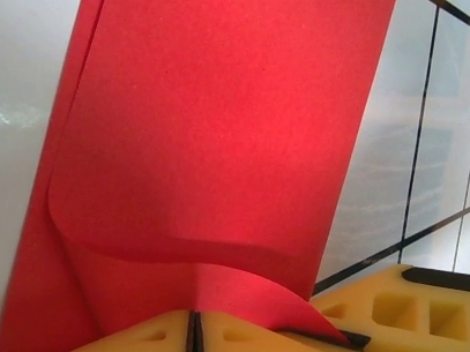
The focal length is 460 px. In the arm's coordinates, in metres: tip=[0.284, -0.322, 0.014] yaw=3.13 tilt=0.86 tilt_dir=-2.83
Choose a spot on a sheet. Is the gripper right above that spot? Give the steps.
Sheet: pixel (225, 94)
Where the gripper would land: (179, 323)
Offset right in the image ≈ 0.012 m
Offset up in the image ≈ 0.047 m
Image right, in the arm's axes = (cos(yaw), sin(yaw)) = (cos(3.13), sin(3.13)) = (-1.000, 0.012)
Image up, in the arm's axes = (-sin(yaw), cos(yaw)) = (-0.012, -1.000)
Move = offset right × image right + offset up × image up = 0.012 × (-1.000, 0.012) + 0.047 × (-0.012, -1.000) = (-0.013, -0.047) m
Target = tip + move = (0.284, -0.322) + (-0.013, -0.047) = (0.271, -0.369) m
Distance to move = √((-0.013)² + (-0.047)²) = 0.049 m
Lined up (within 0.02 m)? 0.049 ≥ 0.02, so no
